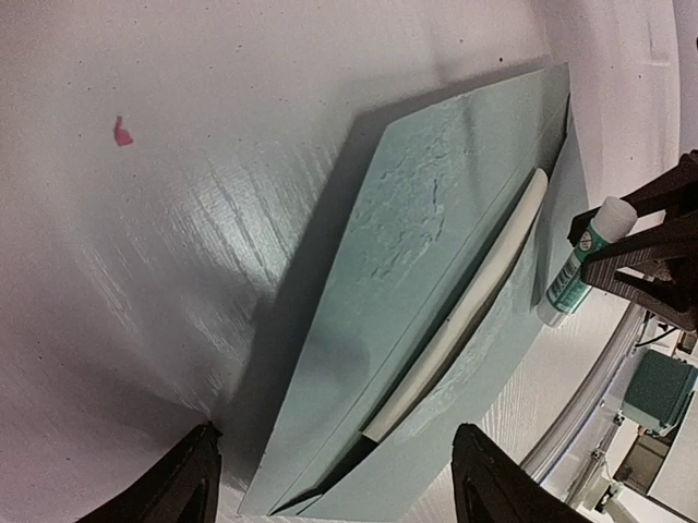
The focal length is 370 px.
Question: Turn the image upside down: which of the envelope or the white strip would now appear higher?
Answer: The white strip.

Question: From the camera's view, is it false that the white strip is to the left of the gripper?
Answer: Yes.

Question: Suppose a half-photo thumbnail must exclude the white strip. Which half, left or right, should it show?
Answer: Left.

